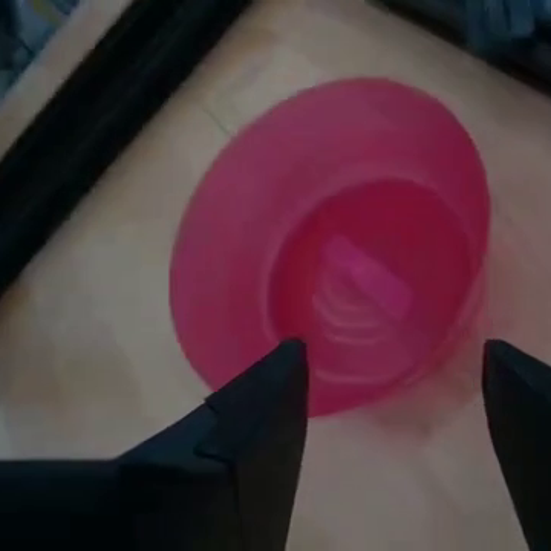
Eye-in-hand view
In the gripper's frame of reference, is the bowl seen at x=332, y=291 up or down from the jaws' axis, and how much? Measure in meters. The gripper should go 0.024 meters down.
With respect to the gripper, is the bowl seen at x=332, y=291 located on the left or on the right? Easy: left.
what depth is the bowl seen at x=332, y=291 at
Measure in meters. Looks like 0.213 meters.
